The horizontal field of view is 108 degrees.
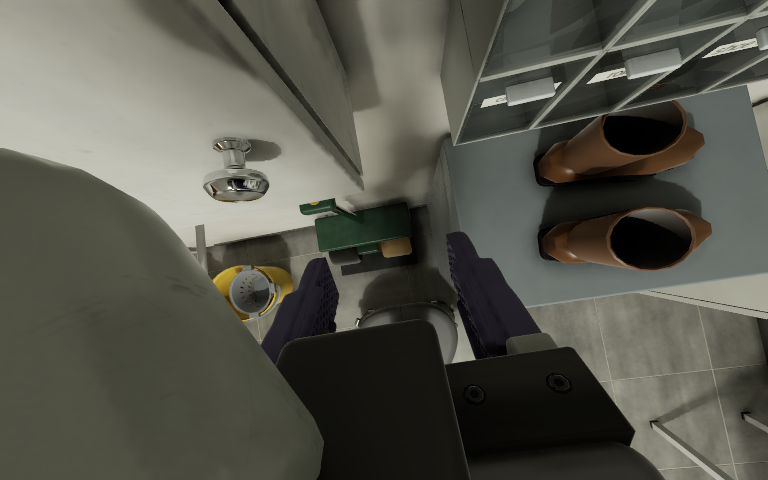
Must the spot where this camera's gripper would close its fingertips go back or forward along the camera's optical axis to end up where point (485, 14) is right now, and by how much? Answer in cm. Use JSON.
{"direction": "forward", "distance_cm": 2.8}

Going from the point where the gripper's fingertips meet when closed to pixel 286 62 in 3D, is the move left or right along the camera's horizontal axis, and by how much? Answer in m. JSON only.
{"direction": "left", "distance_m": 0.053}

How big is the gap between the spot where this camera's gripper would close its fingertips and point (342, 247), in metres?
1.14

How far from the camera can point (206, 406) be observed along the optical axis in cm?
1.9

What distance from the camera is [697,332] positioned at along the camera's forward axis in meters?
1.39

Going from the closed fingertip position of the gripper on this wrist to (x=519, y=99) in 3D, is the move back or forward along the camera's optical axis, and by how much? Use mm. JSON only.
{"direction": "forward", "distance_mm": 87}

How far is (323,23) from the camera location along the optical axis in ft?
0.85

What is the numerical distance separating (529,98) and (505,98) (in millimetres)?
30

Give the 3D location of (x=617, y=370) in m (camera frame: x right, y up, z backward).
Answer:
(1.198, -0.669, -1.431)

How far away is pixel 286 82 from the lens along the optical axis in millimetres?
146

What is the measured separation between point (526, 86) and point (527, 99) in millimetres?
11

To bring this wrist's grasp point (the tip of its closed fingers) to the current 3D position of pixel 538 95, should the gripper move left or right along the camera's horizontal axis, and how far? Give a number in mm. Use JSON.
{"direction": "right", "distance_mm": 131}

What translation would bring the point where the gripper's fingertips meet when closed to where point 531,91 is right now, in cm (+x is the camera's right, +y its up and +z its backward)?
(12.6, 14.4, -8.6)

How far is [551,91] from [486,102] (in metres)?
0.05

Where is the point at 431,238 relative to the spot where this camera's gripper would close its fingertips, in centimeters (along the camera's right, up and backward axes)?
(26.3, 2.3, -140.5)

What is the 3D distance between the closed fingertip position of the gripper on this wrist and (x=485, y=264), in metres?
0.06

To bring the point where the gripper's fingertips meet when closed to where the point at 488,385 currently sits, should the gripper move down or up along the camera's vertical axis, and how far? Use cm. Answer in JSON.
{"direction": "down", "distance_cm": 1.8}

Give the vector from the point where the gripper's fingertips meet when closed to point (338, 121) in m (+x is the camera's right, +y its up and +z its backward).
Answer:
(-0.043, 0.119, -0.089)

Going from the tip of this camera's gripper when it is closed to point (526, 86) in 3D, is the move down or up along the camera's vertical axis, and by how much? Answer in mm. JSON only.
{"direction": "up", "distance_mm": 149}

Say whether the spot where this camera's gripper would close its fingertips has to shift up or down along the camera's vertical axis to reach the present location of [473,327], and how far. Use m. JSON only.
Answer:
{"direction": "down", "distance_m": 0.021}
